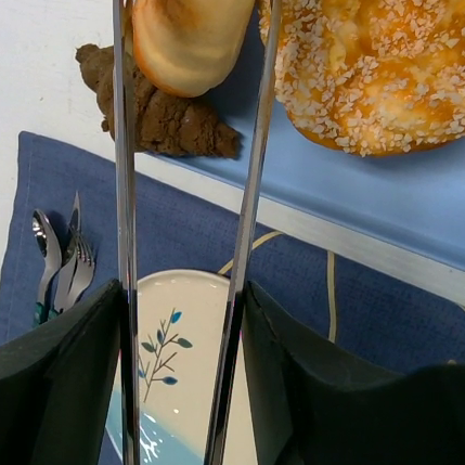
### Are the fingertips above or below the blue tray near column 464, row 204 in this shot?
below

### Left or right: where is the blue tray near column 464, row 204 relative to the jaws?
right

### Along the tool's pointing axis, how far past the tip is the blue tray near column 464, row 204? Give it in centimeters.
about 7.2 cm

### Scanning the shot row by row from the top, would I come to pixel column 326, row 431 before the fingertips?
no

